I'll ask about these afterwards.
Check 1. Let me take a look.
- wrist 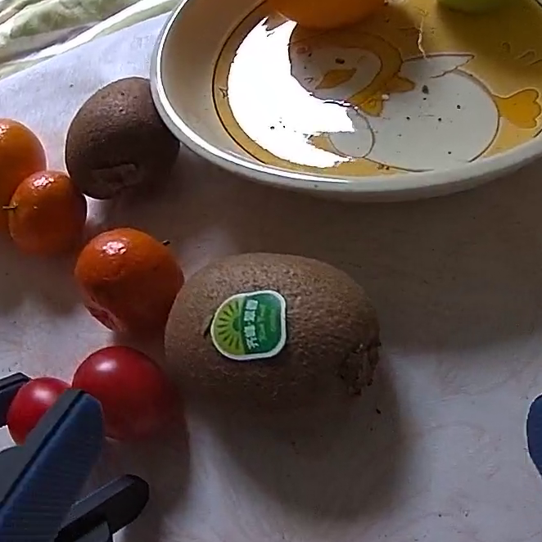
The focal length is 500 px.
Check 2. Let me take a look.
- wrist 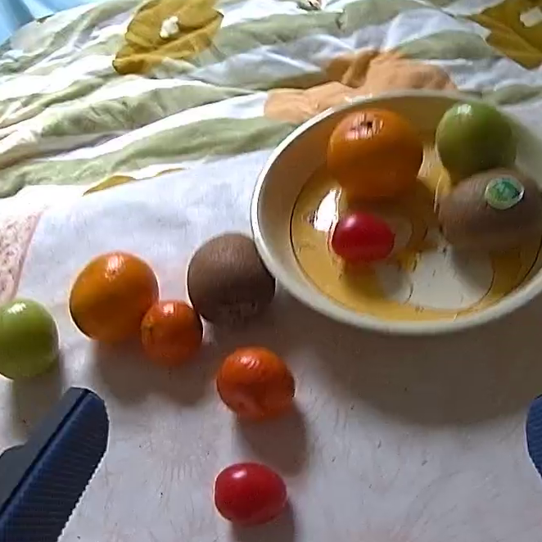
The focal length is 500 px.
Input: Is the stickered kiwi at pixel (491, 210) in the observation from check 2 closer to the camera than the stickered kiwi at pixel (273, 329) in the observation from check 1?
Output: No
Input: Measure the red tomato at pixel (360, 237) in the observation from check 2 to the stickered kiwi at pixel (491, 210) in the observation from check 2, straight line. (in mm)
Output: About 75 mm
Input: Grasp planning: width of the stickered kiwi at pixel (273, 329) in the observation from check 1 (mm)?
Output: About 41 mm
